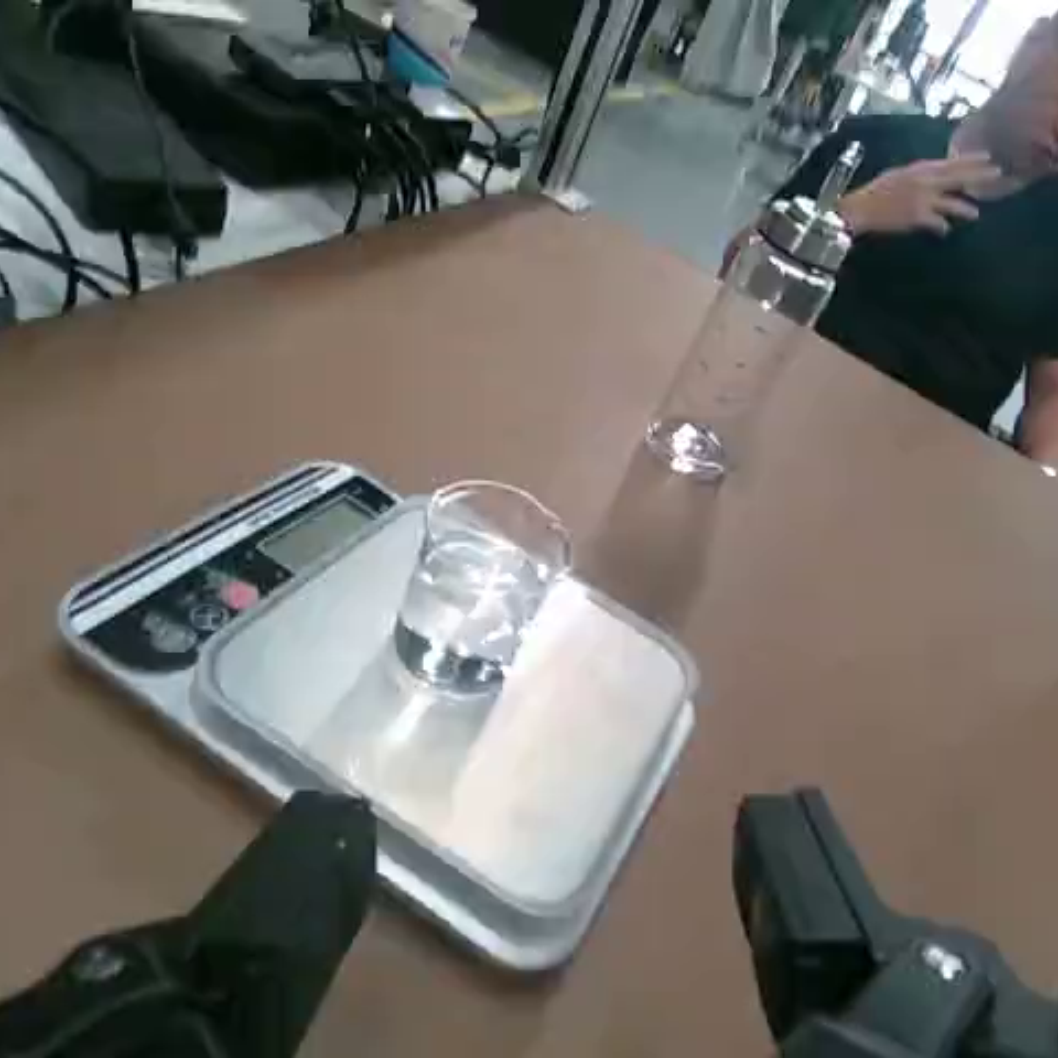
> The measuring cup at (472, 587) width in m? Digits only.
0.043
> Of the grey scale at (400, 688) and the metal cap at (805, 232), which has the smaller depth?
grey scale
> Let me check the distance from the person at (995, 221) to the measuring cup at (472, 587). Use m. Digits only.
1.155
